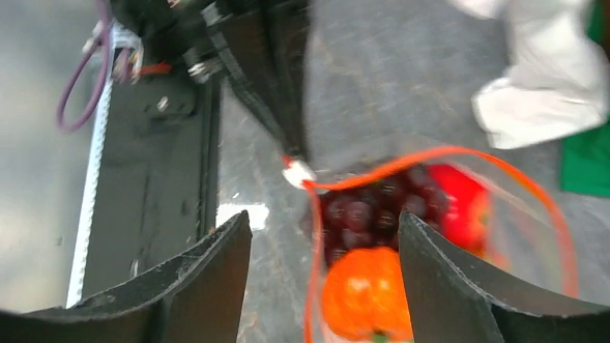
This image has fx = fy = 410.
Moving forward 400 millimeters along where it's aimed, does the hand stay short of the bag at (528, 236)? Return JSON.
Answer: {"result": false}
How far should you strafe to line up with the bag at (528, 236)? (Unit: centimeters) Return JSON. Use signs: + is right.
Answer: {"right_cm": 22.6}
